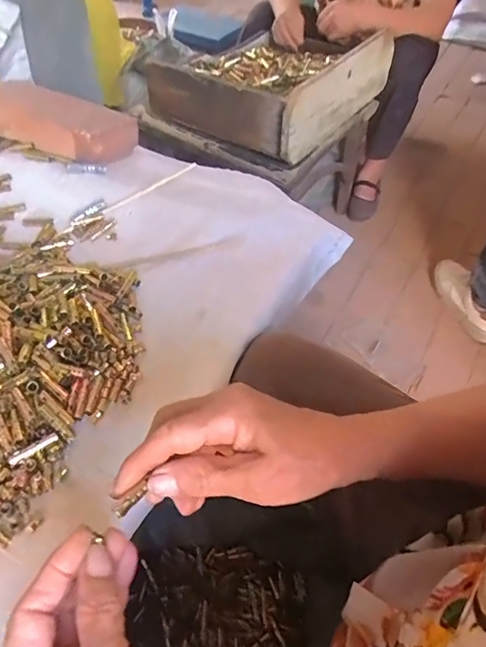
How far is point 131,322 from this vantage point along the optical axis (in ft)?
1.58

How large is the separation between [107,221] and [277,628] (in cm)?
52.7

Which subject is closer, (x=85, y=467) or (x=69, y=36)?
(x=85, y=467)

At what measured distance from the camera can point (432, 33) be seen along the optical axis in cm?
125.8

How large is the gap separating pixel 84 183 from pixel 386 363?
78.6cm

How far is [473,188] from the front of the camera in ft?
4.68

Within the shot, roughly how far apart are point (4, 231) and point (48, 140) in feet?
0.51

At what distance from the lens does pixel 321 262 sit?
0.56 metres

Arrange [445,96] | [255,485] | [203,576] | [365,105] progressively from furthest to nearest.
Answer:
[445,96], [365,105], [203,576], [255,485]

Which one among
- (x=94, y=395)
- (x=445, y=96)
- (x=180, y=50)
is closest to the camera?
(x=94, y=395)

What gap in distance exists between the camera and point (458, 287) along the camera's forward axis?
1252 mm

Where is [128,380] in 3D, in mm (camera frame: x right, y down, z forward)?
(-106, 52, 426)

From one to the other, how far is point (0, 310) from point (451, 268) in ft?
3.80

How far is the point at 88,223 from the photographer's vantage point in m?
0.57

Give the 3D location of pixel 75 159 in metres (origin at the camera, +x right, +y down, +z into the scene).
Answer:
(-0.230, -0.225, 0.636)

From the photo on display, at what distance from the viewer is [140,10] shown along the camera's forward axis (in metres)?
2.12

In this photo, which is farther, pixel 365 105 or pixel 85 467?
pixel 365 105

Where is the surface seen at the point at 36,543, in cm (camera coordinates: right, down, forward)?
(-15.1, 16.1, 33.9)

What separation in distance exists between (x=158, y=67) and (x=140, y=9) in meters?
1.52

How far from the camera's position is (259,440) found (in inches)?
10.33

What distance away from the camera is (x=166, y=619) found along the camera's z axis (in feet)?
1.76

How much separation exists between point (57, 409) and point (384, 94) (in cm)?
116.6
